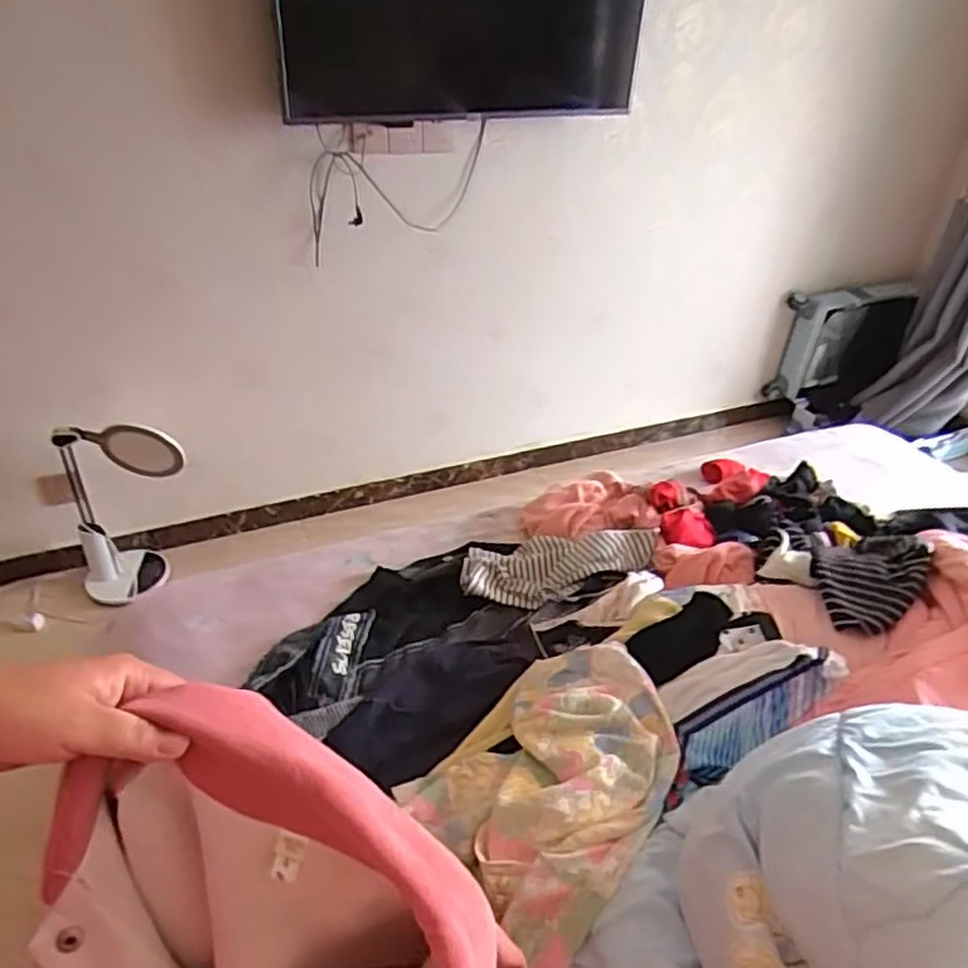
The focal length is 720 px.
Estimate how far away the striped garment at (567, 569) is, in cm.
127.1
